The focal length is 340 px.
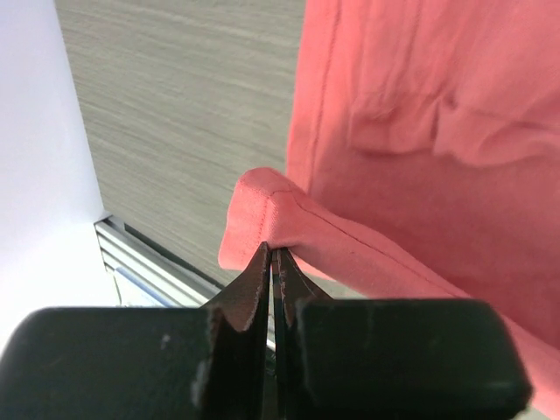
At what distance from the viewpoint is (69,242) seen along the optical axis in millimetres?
435

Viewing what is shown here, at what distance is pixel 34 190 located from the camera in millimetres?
364

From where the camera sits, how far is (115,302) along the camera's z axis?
537 mm

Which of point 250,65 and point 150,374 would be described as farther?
point 250,65

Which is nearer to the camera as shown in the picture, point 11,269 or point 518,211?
point 518,211

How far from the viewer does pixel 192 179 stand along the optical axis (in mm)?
296

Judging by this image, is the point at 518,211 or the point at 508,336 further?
the point at 518,211

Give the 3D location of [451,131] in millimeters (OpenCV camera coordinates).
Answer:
(73, -34, 145)

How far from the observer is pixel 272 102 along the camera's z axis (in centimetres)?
21.6

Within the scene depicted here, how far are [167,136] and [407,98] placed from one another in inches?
7.93

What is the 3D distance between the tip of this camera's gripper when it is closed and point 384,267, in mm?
54

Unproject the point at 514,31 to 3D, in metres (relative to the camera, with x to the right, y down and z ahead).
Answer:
(0.084, -0.065, 0.122)

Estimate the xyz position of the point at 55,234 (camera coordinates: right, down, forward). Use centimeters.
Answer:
(-27.3, 2.8, 41.2)

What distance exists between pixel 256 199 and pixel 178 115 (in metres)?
0.140

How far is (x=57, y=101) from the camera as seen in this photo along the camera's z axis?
0.341 meters

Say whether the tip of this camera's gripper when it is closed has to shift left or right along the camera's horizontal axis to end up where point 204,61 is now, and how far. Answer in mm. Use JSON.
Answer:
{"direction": "left", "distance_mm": 48}

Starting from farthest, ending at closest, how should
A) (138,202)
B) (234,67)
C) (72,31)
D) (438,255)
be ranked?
1. (138,202)
2. (72,31)
3. (234,67)
4. (438,255)

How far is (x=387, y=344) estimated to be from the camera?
0.032 meters

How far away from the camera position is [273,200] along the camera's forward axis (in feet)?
0.542

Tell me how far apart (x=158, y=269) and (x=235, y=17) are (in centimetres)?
30.4

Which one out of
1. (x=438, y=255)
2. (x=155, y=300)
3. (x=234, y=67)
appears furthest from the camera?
(x=155, y=300)

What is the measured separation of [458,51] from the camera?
0.142 m

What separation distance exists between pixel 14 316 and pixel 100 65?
1.062 ft

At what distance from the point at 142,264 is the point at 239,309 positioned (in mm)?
393

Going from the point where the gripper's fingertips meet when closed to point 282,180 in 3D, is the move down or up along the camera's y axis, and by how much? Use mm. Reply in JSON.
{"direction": "up", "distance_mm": 35}

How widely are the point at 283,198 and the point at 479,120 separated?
0.091m

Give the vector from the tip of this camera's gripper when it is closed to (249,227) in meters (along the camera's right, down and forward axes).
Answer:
(-0.012, -0.010, 0.024)
